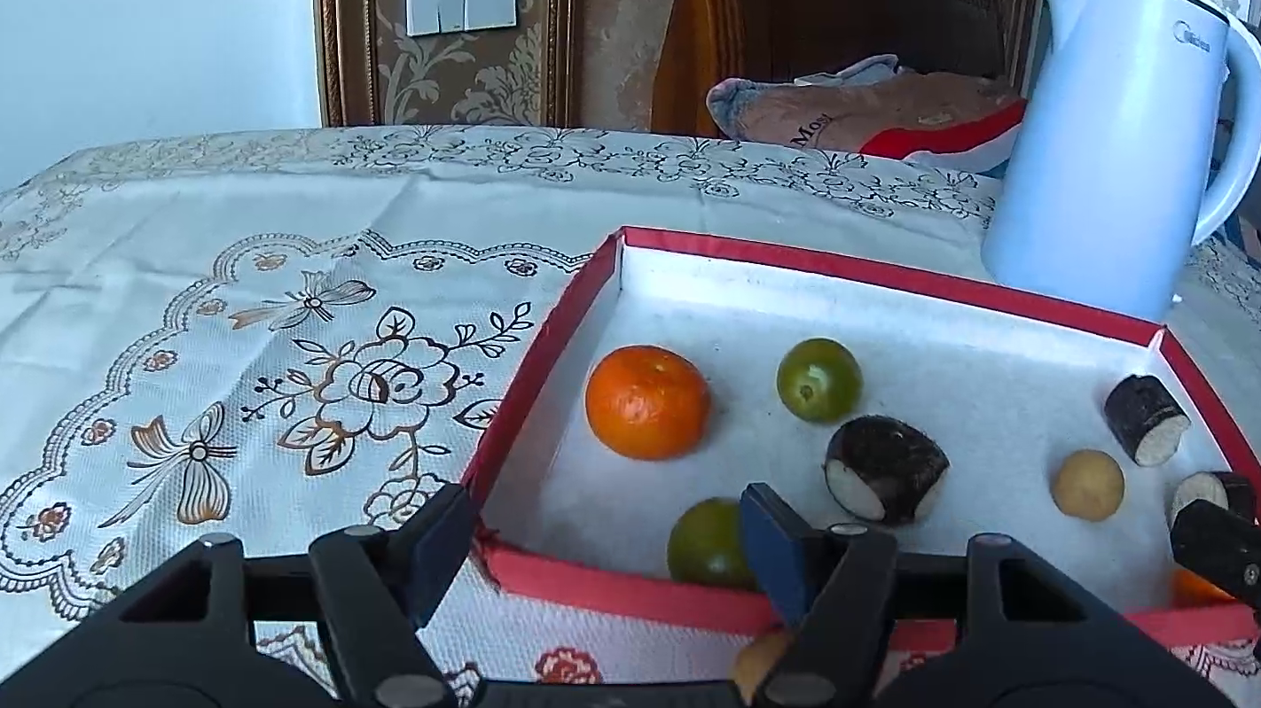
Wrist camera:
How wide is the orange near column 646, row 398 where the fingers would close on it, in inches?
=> about 1.7 in
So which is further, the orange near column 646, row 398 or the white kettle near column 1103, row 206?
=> the white kettle
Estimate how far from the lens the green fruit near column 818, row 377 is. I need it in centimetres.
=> about 23.8 cm
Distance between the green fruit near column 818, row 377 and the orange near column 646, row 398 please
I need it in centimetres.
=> about 6.9 cm
